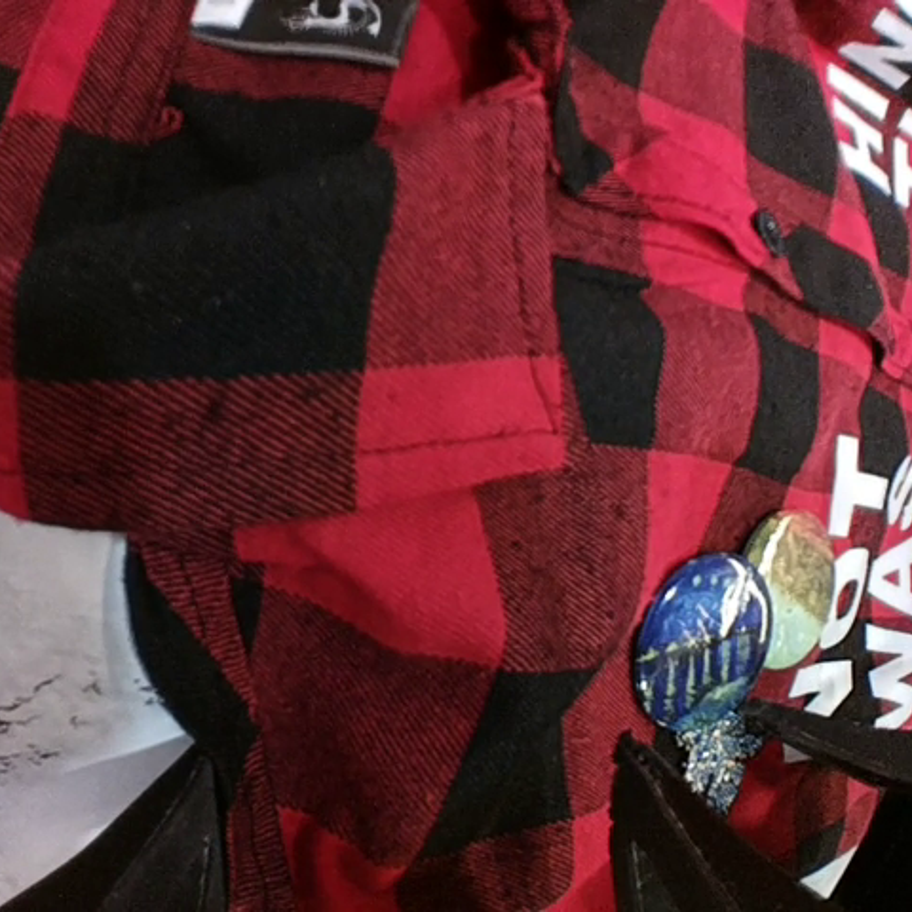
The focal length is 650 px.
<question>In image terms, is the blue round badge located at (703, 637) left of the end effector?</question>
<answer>no</answer>
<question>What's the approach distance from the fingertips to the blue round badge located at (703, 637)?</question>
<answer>4.1 centimeters</answer>
